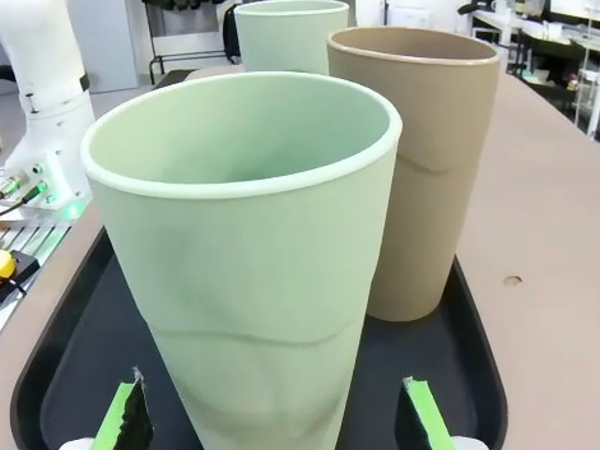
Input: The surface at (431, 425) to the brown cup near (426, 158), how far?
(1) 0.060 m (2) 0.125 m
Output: (2)
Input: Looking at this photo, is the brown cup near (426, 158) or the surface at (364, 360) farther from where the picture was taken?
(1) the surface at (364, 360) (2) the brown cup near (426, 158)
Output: (1)
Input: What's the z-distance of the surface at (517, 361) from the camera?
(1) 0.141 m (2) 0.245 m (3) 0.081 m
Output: (2)
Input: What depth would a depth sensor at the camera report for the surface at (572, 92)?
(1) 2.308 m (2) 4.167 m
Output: (1)
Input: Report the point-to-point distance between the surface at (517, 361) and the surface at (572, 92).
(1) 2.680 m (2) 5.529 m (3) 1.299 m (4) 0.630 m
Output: (1)
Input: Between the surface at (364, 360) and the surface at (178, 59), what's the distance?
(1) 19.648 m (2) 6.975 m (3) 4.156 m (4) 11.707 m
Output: (3)
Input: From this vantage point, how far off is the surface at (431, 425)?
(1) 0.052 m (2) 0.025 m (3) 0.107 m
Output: (3)
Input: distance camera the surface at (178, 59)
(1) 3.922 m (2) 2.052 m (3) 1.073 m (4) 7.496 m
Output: (1)
